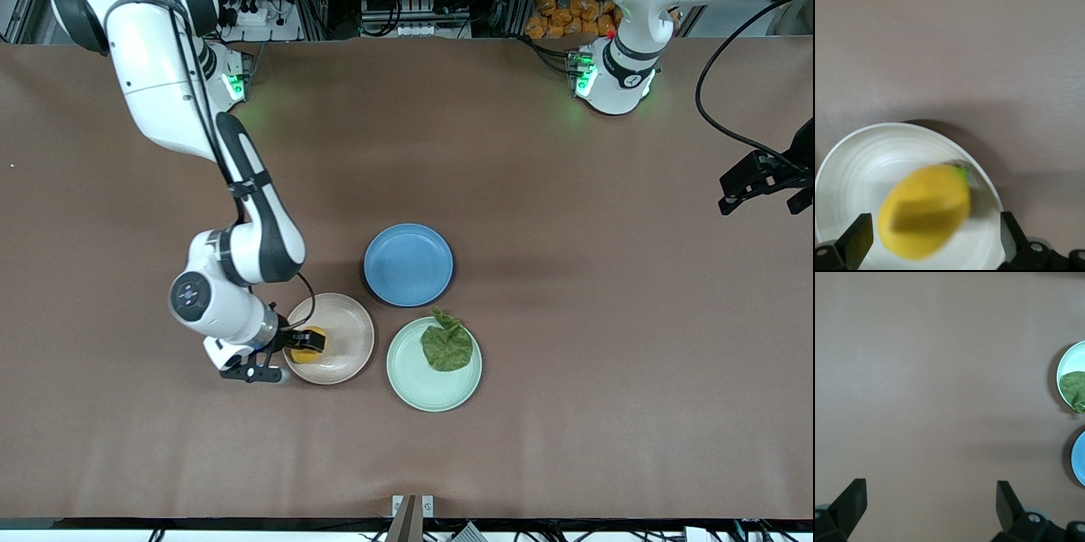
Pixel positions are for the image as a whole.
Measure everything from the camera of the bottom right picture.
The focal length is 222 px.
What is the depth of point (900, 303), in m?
0.59
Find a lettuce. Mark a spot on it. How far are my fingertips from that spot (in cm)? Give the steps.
Where the fingertips would meet: at (931, 491), depth ≈ 16.4 cm
Lettuce: at (1079, 389), depth ≈ 60.7 cm
Ahead = object depth − fingertip depth = 60.7 − 16.4 = 44.3 cm
Right of the fingertips ≈ 38.0 cm
Down from the fingertips ≈ -11.3 cm
Distance = √(ahead² + right² + down²) = √(44.3² + 38.0² + (-11.3)²) = 59.4 cm
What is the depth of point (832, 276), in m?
0.59
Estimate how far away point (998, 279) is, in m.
0.60
